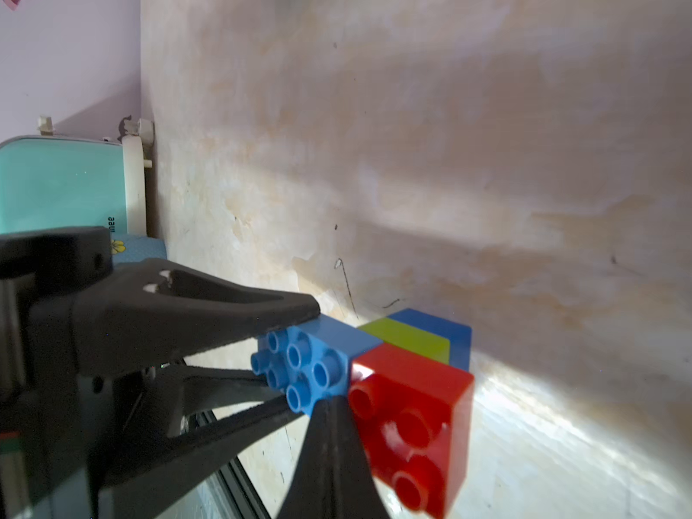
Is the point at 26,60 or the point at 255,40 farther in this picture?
the point at 26,60

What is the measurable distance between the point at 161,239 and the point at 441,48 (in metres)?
0.482

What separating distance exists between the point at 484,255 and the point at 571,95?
2.19 inches

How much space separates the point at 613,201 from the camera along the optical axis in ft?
0.299

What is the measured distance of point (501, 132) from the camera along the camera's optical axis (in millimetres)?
110

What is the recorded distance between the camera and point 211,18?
0.274m

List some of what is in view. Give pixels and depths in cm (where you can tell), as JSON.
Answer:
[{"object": "red brick", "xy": [418, 418], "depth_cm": 7.6}, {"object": "lime brick", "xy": [409, 334]}]

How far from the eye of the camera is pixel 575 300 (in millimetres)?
100

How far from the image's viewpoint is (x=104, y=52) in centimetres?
49.7

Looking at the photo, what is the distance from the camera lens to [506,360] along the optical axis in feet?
0.383

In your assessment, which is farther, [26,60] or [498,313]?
[26,60]

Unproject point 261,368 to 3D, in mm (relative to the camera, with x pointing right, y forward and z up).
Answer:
(-36, 123, -43)

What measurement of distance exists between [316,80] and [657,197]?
16.5 centimetres

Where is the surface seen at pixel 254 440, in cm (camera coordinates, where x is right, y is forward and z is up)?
(-3.4, 11.0, -6.3)

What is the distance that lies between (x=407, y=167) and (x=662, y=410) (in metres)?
0.113

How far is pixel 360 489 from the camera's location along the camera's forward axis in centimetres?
6.2

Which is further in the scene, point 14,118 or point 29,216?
point 14,118

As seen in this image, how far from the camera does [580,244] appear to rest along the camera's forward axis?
0.098 m
